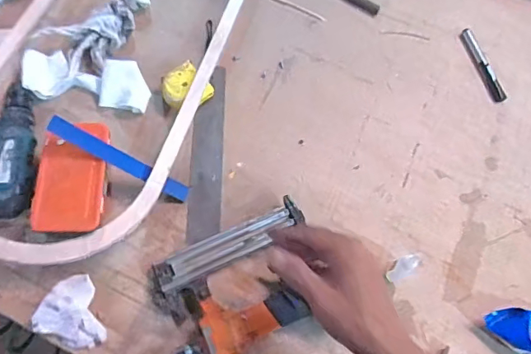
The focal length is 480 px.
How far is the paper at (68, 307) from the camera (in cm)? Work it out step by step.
Edges: (30, 328), (106, 328)
Actual span: about 9.1 cm
Apparent span = 106 - 30 = 76 px
Depth = focal length * actual span / apparent span = 480 * 9.1 / 76 = 57.5 cm
